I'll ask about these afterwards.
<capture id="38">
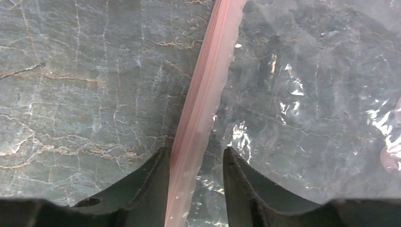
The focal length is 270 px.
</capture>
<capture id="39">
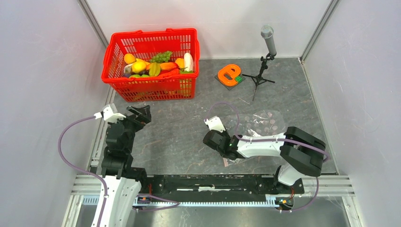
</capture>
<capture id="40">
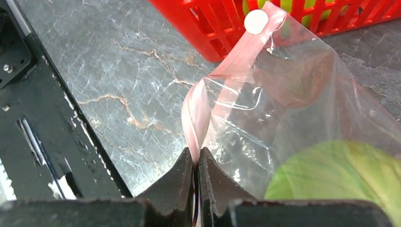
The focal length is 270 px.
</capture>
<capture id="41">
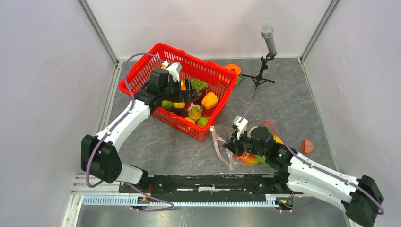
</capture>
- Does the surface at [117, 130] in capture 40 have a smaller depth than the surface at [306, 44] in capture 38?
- nope
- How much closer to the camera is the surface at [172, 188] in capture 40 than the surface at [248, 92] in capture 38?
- 7.5 cm
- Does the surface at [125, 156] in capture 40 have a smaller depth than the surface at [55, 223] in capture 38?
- nope
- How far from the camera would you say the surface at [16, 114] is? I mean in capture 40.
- ~33.5 cm
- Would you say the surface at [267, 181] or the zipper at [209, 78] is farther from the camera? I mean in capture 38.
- the zipper at [209, 78]
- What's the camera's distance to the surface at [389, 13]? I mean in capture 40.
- ~22.5 cm
